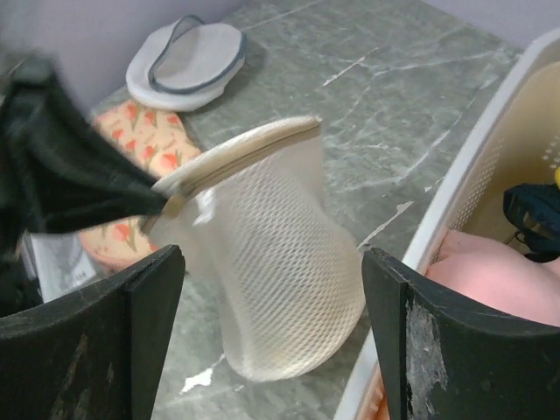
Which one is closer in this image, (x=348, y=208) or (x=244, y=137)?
(x=244, y=137)

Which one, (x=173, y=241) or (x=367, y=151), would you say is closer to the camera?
(x=173, y=241)

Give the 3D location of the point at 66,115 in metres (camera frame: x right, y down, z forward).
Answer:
(-0.109, -0.048, 0.194)

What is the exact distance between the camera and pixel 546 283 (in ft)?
0.833

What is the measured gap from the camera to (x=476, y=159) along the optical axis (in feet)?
0.772

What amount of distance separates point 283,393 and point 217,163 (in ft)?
0.840

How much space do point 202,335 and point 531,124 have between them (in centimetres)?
38.3

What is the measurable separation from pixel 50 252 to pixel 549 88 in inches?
23.75

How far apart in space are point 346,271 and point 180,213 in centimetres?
13.0

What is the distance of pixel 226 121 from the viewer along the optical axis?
1.877 feet

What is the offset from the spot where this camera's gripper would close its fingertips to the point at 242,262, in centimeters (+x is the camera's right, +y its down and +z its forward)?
(-2.3, 1.9, 11.5)

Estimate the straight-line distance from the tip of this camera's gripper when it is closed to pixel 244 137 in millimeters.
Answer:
115

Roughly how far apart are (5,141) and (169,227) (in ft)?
0.377

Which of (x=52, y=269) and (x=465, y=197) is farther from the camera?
(x=52, y=269)

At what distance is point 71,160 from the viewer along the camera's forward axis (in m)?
0.193

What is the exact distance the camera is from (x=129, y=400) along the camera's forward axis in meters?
0.101

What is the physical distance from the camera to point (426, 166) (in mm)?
455

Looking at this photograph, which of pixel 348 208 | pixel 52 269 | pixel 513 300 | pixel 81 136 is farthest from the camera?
pixel 52 269

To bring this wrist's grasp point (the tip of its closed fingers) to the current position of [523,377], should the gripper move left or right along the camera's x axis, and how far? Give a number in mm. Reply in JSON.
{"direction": "right", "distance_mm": 36}

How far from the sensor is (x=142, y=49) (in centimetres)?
63.4

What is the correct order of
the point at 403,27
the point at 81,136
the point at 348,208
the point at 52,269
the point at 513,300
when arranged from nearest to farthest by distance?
the point at 81,136 < the point at 513,300 < the point at 348,208 < the point at 52,269 < the point at 403,27

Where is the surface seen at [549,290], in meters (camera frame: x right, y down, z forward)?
(0.180, 0.054, 0.249)

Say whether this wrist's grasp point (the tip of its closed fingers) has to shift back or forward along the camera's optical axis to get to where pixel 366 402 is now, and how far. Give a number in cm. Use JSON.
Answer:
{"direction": "forward", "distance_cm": 4.0}

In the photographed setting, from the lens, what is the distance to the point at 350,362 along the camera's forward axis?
0.374m

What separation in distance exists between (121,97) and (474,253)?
0.619 m

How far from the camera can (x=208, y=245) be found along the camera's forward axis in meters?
0.263

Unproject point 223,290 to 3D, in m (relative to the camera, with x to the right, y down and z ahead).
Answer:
(-0.043, 0.061, 0.290)
